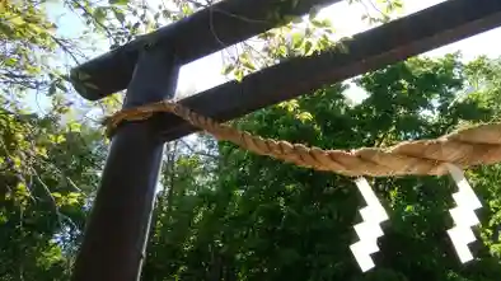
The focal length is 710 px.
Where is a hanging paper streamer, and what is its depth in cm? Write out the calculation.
Pixel: (463, 214)
Opposite edges: (459, 168), (464, 262)
Span in pixels = sqrt((464 - 459)^2 + (262 - 168)^2) = 94 px
Physical span ≈ 36.0 cm
Distance = focal length * physical span / span in pixels = 710 * 36.0 / 94 = 271.9 cm
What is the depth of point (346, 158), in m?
2.70
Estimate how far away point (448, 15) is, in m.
3.58
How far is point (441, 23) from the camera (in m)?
3.58
